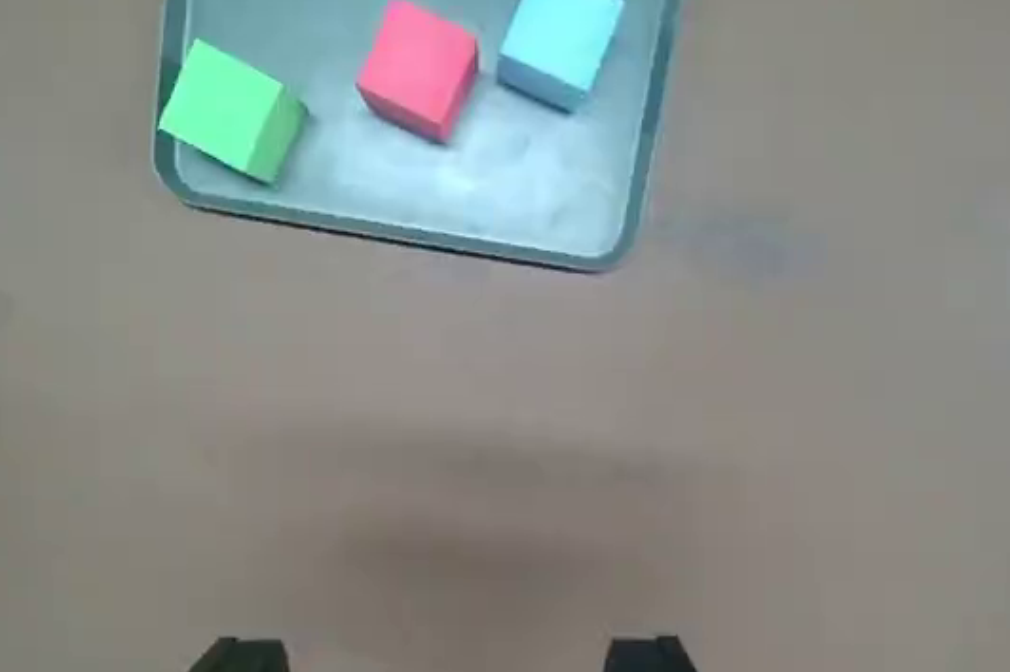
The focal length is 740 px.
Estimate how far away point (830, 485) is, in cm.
58.2
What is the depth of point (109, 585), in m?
0.577
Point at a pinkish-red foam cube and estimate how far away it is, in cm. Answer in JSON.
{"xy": [420, 73], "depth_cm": 46.1}
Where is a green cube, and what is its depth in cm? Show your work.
Position in the image: (230, 111)
Edge pixels: (176, 83), (291, 142)
Span in the image = √((291 − 176)² + (142 − 83)²) = 129 px
Real span ≈ 8.0 cm
Depth = focal length × real span / span in the image = 740 × 8.0 / 129 = 45.9 cm
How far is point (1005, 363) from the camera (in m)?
0.570
